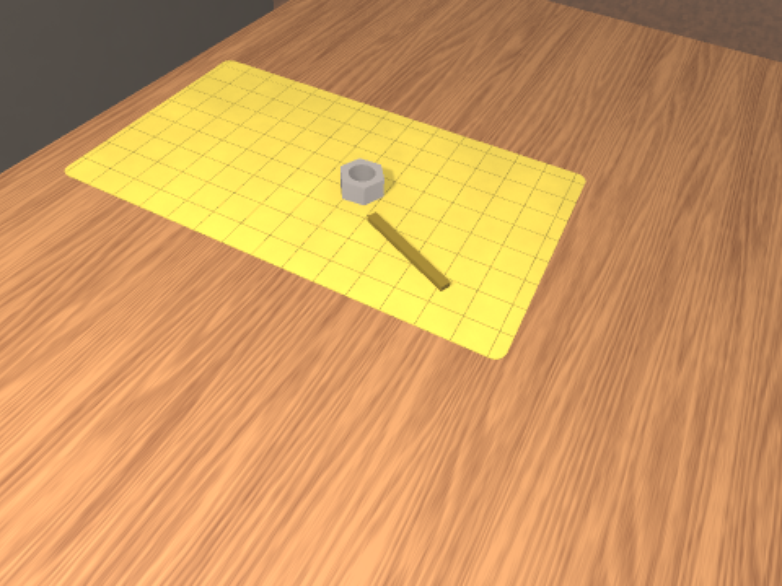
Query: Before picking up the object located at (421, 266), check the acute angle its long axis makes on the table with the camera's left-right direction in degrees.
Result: 53°
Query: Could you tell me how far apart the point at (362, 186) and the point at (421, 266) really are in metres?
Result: 0.098 meters
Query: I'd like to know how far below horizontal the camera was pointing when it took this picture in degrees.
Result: 49°
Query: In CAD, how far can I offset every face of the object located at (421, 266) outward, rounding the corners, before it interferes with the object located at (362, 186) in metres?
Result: 0.018 meters
